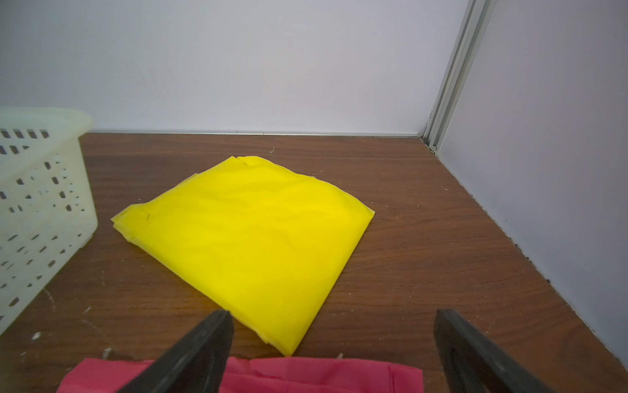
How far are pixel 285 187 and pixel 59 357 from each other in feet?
0.774

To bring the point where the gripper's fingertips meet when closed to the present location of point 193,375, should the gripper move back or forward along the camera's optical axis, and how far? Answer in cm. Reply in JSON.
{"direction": "back", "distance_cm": 2.3}

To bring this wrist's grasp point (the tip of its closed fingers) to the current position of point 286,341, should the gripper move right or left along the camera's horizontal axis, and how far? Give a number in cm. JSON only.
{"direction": "left", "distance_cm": 3.0}

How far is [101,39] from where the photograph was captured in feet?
1.124

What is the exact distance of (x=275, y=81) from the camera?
397mm

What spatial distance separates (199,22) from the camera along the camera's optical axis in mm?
339

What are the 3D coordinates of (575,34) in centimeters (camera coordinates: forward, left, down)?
(23.6, -27.5, -16.5)

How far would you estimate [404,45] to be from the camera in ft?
1.225

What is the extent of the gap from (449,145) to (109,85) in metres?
0.630

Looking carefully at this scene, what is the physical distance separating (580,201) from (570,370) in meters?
0.168

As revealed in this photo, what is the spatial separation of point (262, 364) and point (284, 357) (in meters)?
0.016

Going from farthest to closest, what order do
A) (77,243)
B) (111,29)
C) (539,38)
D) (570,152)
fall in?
(111,29) > (539,38) > (570,152) > (77,243)

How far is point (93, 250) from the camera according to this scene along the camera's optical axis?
0.225 meters

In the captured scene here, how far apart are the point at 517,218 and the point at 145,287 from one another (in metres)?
0.445

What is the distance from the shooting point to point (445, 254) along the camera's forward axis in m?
0.244

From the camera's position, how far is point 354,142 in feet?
1.494

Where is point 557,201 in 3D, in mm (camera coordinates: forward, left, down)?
(258, -279, 4)

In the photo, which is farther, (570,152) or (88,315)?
(570,152)

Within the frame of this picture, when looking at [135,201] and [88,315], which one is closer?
[88,315]

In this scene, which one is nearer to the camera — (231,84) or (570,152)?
(570,152)

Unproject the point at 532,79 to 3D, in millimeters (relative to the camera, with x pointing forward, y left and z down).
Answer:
(283, -273, -143)

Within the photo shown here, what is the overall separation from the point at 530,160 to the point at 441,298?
0.735ft

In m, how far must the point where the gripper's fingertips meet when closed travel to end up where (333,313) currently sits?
0.104

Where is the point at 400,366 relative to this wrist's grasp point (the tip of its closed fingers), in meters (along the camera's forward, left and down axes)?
(0.059, -0.051, 0.059)

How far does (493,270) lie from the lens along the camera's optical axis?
23.1 centimetres

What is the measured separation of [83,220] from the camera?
0.216m

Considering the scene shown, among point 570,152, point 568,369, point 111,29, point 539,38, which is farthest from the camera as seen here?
point 111,29
